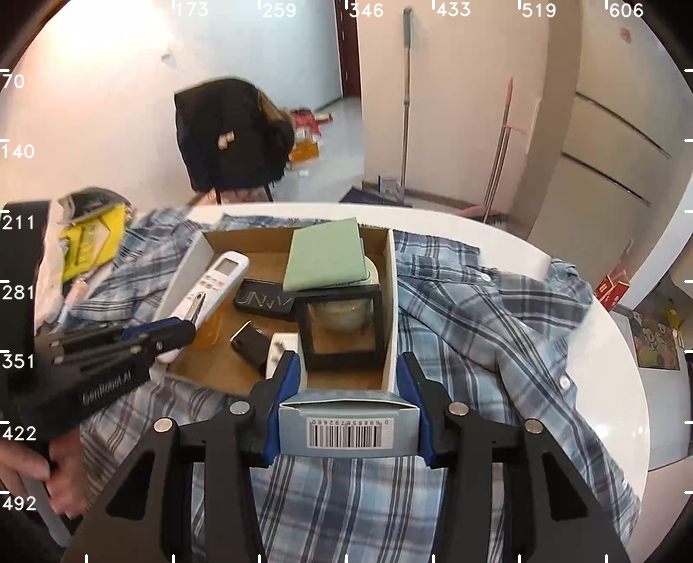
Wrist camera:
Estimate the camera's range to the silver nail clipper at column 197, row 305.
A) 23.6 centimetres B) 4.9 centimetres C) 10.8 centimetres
A
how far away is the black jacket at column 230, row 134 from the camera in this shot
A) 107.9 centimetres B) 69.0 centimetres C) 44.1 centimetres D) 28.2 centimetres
A
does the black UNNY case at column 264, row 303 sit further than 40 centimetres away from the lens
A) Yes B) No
B
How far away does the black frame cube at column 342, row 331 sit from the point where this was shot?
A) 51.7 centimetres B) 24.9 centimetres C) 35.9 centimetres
B
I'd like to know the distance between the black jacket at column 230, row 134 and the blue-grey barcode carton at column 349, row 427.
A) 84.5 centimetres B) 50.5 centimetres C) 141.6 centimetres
C
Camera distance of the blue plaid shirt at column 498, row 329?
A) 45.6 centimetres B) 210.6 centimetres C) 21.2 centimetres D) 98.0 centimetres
C
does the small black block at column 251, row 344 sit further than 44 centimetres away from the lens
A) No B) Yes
A
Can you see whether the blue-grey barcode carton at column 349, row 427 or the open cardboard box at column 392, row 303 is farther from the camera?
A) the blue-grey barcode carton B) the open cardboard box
B
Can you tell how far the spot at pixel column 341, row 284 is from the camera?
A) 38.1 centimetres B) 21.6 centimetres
B
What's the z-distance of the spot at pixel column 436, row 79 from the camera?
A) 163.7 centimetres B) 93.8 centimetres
B
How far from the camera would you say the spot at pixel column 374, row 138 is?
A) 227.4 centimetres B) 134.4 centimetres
B
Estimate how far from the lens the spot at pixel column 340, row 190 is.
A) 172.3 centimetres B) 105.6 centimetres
A
